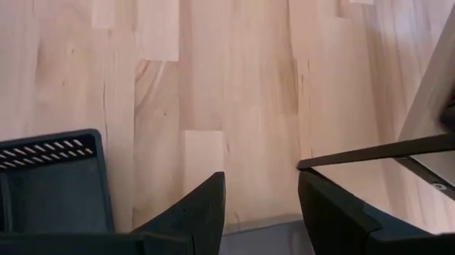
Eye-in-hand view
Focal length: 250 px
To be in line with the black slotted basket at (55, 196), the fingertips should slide 18.5 cm left.
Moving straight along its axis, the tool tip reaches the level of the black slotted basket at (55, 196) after 9.8 cm.
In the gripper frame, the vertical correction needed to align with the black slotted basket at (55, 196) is 7.5 cm down.
